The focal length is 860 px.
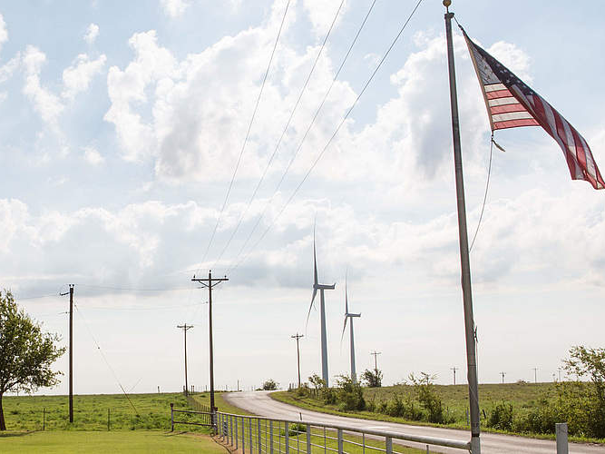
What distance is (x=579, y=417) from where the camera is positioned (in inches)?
1210

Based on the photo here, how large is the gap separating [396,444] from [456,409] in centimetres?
3140

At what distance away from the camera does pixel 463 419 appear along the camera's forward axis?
45.3 meters

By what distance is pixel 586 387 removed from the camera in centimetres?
3075

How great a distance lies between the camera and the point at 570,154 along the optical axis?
475 inches

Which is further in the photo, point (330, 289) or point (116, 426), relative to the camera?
point (330, 289)

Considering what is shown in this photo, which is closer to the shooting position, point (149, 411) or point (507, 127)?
point (507, 127)

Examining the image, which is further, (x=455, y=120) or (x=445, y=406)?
(x=445, y=406)

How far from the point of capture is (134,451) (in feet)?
89.2

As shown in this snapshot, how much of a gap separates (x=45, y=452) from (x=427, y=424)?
19594mm

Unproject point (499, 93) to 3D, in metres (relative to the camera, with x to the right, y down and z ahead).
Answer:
(2.72, -1.85, 12.20)

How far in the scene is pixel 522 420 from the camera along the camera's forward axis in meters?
35.8

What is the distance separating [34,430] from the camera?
45063 mm

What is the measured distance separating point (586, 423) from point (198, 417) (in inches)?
1130

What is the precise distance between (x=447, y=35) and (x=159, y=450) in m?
19.4

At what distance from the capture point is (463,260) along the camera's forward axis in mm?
11178

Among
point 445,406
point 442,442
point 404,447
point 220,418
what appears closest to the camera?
point 442,442

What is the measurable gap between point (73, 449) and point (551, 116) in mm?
22879

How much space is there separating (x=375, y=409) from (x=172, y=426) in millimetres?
18643

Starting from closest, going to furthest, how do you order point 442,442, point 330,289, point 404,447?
point 442,442 < point 404,447 < point 330,289

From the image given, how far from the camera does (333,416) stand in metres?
52.6

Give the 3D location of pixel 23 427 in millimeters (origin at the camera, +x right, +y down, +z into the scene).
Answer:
(-16221, 11638, 48693)

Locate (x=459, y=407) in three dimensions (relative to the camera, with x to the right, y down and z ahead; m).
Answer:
(10.76, 12.43, 60.44)
